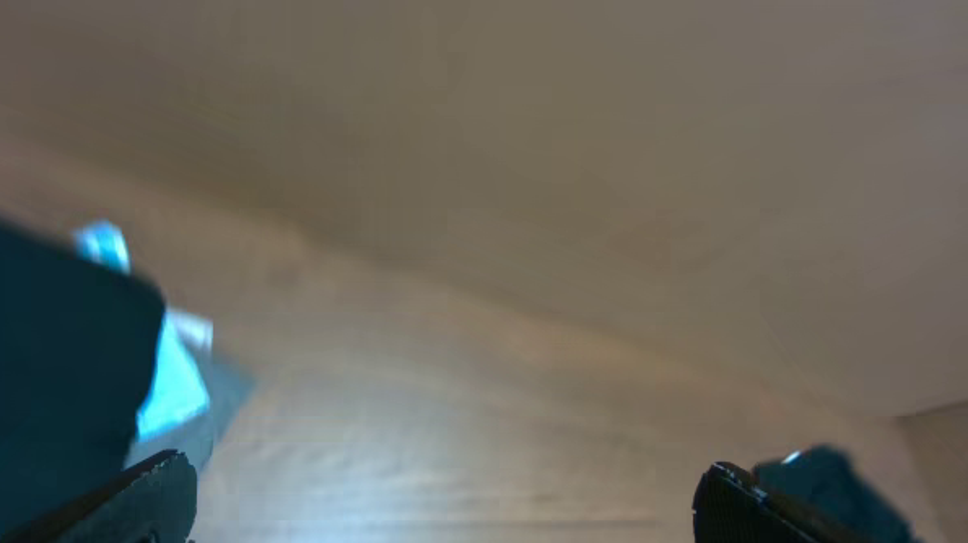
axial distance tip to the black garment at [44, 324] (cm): 24.3
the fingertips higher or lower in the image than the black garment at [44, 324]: lower
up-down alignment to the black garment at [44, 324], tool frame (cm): down by 10.5
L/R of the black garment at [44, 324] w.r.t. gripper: left
